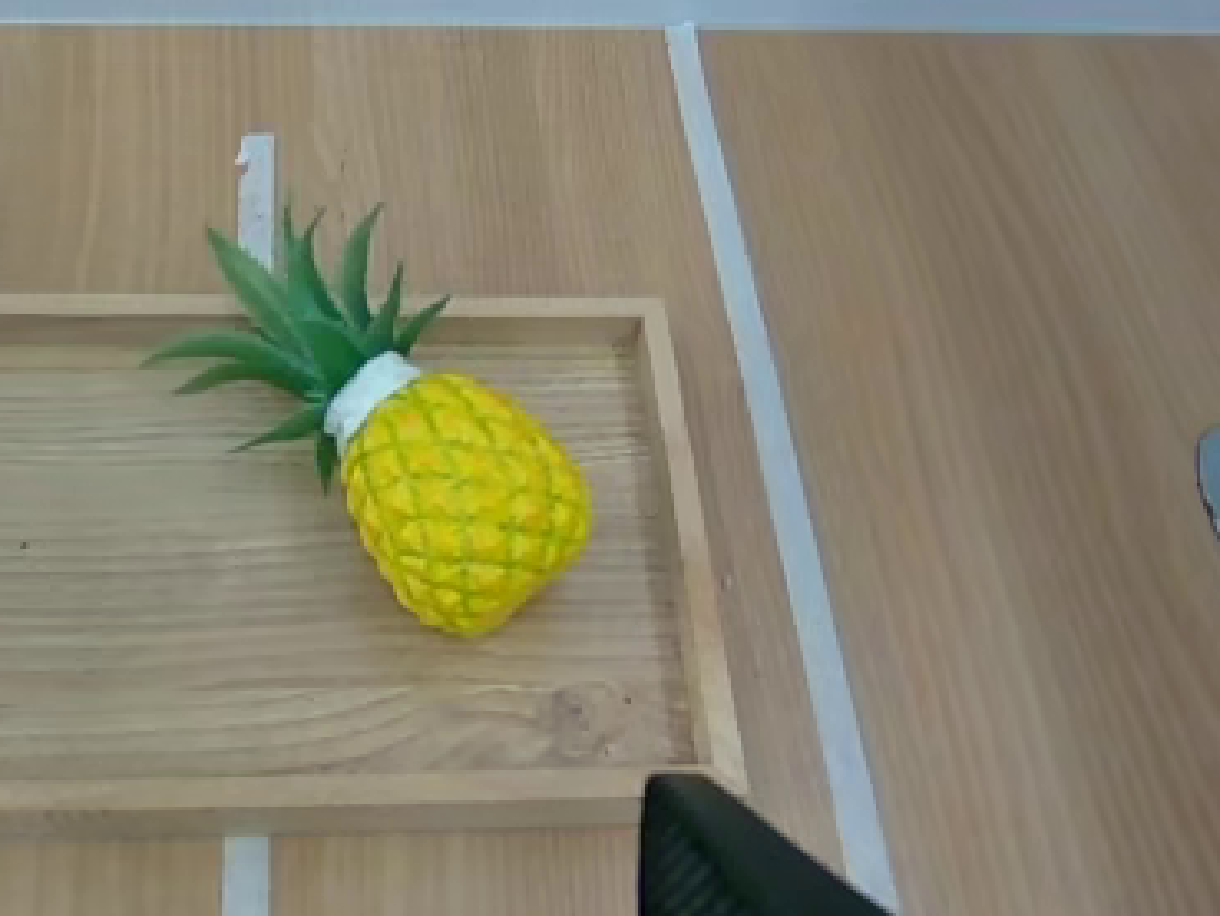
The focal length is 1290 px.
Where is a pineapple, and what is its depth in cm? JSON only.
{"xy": [467, 507], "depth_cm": 31.6}
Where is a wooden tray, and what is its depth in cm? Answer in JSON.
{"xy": [28, 590], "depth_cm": 35.8}
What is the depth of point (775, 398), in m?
0.415
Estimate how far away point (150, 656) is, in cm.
35.0
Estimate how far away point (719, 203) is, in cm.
45.7
